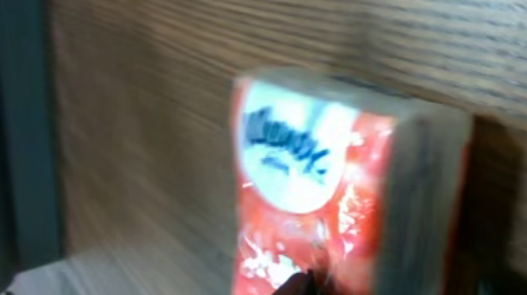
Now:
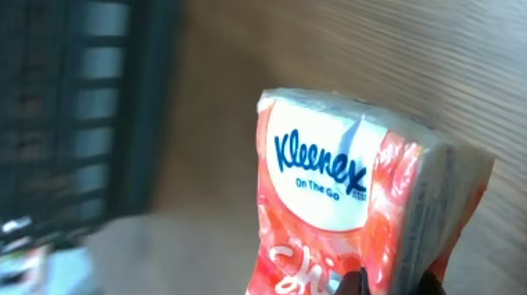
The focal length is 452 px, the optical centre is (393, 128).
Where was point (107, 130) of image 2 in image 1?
out of view
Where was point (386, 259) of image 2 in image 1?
moved
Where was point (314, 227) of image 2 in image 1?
moved
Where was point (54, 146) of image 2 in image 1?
out of view
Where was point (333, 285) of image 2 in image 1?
moved
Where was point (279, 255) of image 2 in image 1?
moved
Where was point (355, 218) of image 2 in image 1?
moved
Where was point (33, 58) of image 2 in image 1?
out of view
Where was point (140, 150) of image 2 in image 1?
[30, 182]
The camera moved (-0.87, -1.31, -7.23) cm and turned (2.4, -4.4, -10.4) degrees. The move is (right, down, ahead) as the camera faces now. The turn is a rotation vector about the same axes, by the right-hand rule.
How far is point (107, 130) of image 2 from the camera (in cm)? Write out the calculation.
Same point in image 1: out of view, so can't triangulate
Depth by eye ≈ 38.6 cm
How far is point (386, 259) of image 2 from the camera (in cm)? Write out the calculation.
Same point in image 1: it moved, so can't triangulate
Depth by eye ≈ 8.0 cm
